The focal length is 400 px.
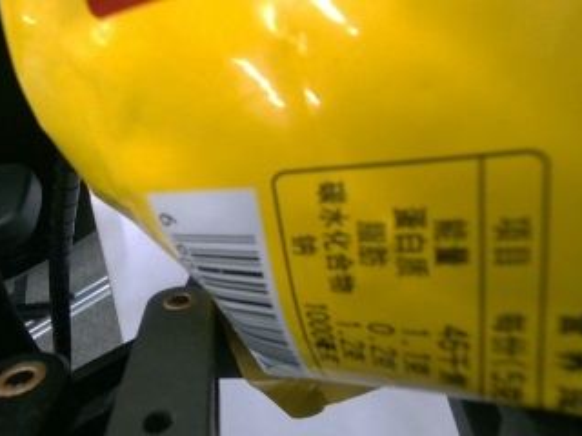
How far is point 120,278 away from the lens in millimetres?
260

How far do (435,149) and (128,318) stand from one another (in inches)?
9.12

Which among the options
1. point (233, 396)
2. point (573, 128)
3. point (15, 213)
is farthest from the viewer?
point (15, 213)

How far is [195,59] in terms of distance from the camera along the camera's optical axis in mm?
50

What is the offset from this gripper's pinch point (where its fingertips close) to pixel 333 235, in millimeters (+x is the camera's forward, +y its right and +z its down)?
(-60, -1, -4)

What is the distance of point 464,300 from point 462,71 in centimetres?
2.7

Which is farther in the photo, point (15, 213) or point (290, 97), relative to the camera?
point (15, 213)

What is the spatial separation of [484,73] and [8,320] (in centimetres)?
35.3

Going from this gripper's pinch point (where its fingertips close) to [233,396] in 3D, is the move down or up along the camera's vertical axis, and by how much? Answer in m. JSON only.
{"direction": "down", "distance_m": 0.078}

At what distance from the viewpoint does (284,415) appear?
174 mm

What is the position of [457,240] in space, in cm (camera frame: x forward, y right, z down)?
(4.7, 2.0, 0.3)

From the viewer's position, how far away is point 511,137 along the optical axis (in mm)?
42

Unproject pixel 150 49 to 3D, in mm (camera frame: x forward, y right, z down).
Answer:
(52, -19, -22)

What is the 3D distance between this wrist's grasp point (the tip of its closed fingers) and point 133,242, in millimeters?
206

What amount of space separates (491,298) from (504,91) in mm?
24

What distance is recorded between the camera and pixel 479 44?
0.135 feet

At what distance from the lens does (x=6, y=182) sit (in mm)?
256

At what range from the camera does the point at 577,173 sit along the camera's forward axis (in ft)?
0.14

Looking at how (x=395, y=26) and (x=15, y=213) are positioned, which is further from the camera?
(x=15, y=213)

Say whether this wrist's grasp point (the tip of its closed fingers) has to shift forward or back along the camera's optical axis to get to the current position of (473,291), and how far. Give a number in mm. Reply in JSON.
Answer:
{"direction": "back", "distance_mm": 64}

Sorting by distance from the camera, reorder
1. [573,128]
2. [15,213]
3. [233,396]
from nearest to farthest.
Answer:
[573,128]
[233,396]
[15,213]

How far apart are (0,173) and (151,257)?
0.392 ft

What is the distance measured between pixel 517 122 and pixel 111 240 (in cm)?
29.4

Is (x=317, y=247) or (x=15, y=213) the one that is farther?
(x=15, y=213)

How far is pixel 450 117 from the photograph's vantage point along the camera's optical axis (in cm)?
4.3

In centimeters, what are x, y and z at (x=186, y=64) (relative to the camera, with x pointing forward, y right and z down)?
(5.1, -1.4, -2.0)

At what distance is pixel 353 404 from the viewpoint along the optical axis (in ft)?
0.56
